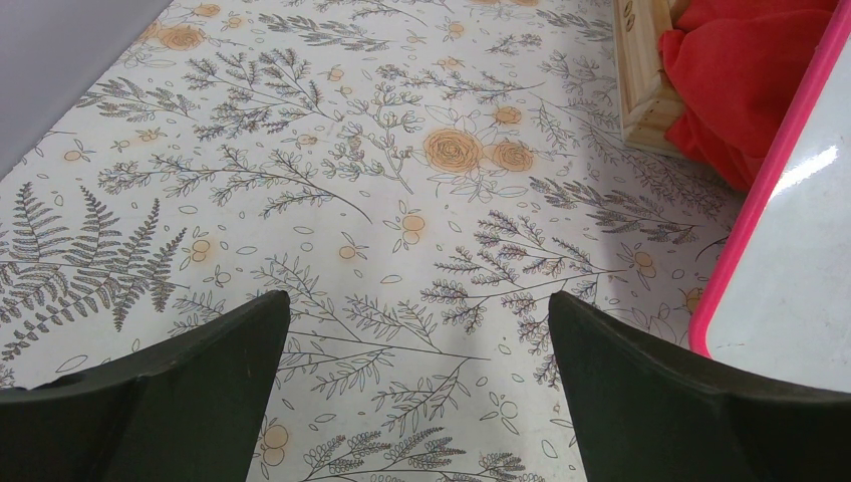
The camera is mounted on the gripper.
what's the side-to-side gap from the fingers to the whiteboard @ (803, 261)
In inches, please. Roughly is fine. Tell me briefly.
Laterally, the whiteboard @ (803, 261) lies away from the gripper tips by 6 in to the right.
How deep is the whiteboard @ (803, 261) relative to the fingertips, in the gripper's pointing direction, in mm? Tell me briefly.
The approach depth from the fingertips to the whiteboard @ (803, 261) is about 26 mm.
